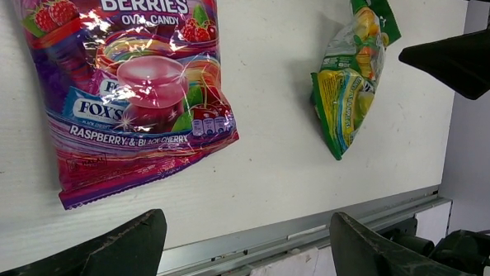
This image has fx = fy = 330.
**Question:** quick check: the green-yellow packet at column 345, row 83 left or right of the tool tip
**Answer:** From the hand's current position, the green-yellow packet at column 345, row 83 is to the right.

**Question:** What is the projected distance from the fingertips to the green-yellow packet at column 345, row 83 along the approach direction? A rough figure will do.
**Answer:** Depth-wise, along the approach, the green-yellow packet at column 345, row 83 lies in front of the fingers by 19 cm.

